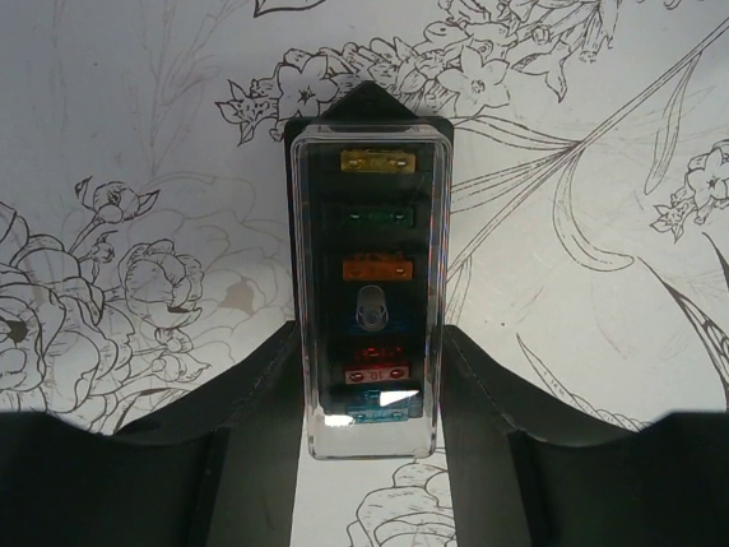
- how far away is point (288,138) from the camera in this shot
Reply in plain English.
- The estimated depth of point (288,138) from the camera is 6.1 in.
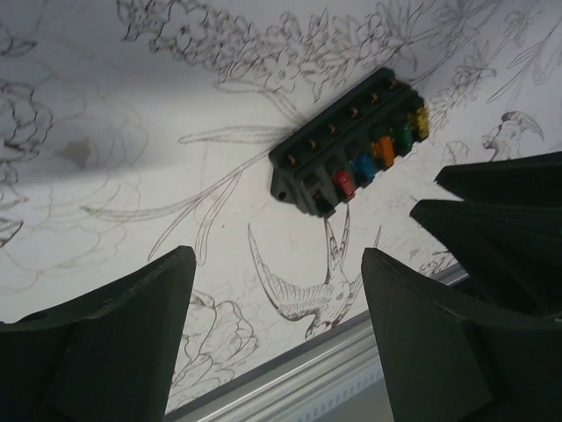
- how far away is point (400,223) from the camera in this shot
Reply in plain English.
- The estimated depth of point (400,223) from the camera is 12.3 in.
